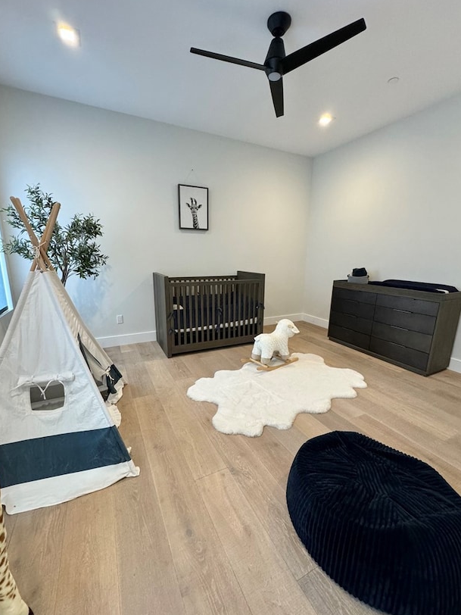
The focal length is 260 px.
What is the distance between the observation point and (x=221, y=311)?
323 centimetres

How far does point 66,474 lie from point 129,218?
277 centimetres

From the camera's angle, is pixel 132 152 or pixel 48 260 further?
pixel 132 152

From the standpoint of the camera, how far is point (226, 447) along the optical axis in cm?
164

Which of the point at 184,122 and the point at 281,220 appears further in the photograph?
the point at 281,220

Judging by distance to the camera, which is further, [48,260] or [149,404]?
[149,404]

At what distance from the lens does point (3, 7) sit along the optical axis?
1688mm

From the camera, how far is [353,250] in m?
3.87

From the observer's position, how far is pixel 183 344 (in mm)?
3089

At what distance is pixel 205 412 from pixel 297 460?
0.92 meters

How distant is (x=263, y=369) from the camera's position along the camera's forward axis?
2.67 metres

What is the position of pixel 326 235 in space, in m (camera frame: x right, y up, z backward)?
(1.59, 1.18, -4.27)

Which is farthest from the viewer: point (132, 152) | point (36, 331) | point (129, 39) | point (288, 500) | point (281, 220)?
point (281, 220)

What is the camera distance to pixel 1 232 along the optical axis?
8.61ft

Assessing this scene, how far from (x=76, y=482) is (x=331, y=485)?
4.26 feet

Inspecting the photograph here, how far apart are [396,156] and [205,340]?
3277 mm

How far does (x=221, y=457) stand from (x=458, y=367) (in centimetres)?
281

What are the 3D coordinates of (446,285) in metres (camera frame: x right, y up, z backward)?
(2.32, 0.23, -2.79)

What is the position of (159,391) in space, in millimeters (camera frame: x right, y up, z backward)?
(-648, -769, -2290)

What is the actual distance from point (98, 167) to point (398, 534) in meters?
3.85

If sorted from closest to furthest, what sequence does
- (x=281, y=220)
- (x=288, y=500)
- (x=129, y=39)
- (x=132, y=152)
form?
(x=288, y=500) → (x=129, y=39) → (x=132, y=152) → (x=281, y=220)

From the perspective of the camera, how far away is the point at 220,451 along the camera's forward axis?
161 cm

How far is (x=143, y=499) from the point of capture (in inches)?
50.9
